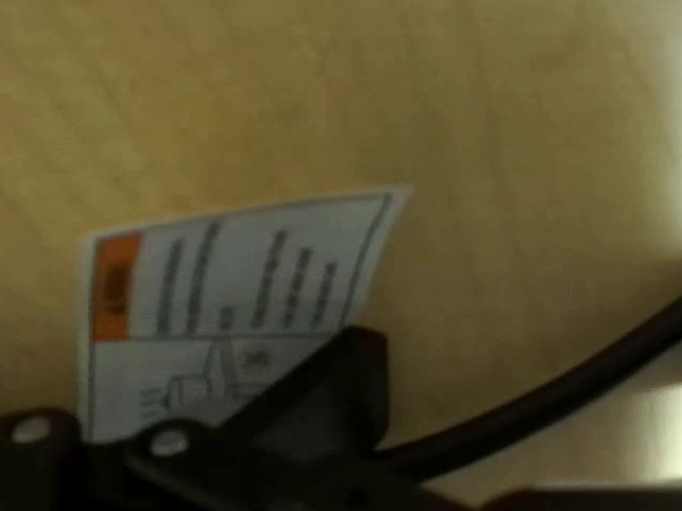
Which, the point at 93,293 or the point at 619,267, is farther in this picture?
the point at 619,267

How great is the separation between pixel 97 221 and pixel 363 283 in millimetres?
46

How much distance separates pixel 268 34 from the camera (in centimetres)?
13.0

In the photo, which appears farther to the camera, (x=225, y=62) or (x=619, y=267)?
(x=619, y=267)

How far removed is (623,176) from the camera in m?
0.15

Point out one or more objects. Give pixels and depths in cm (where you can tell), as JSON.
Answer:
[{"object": "black cable", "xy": [601, 369]}, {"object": "wood-grain tabletop", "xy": [367, 69], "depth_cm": 13.4}, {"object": "orange-marked printed tag", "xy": [229, 300], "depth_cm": 13.7}]

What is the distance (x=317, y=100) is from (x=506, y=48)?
0.119 feet

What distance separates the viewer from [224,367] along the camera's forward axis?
0.457ft

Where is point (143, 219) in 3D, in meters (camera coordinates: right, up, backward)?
(-0.032, 0.006, -0.132)

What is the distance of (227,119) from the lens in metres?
0.13

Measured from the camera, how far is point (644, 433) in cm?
16.0

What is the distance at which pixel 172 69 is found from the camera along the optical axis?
0.420ft

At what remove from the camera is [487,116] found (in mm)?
141

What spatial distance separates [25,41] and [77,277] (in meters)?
0.04

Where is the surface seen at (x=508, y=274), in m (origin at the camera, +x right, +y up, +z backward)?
(0.032, -0.004, -0.148)

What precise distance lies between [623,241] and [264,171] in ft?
0.24

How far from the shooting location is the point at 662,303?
156 mm
